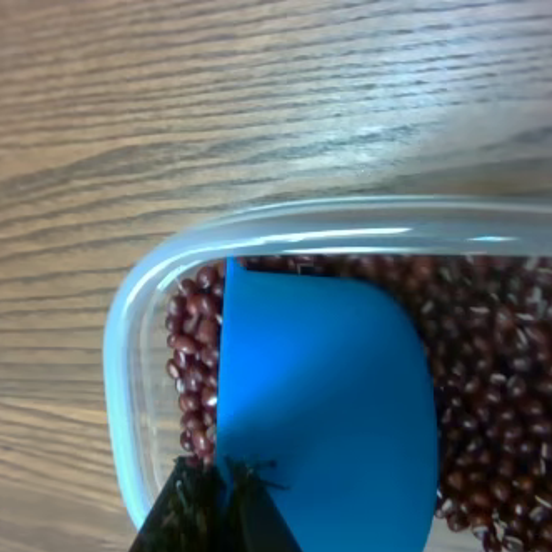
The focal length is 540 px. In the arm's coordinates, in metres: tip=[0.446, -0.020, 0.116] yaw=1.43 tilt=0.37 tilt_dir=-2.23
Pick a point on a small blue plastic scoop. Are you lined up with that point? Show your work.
Small blue plastic scoop: pixel (324, 376)
Spot straight below the gripper: (246, 464)
Offset right in the image ~ 0.011 m
Offset up in the image ~ 0.014 m
Image right, in the arm's axes = (cos(yaw), sin(yaw)) = (cos(1.43), sin(1.43)) = (0.140, 0.990)
Image up, in the arm's axes = (-sin(yaw), cos(yaw)) = (-0.990, 0.140)
Move = offset right * image right + offset up * image up = 0.011 * (0.140, 0.990) + 0.014 * (-0.990, 0.140) = (-0.012, 0.013) m
Target = tip + move = (0.446, -0.020) + (-0.012, 0.013) = (0.434, -0.007) m
Length of the move = sqrt((-0.012)**2 + 0.013**2) = 0.018 m
Lined up (within 0.02 m)? 0.018 < 0.02, so yes
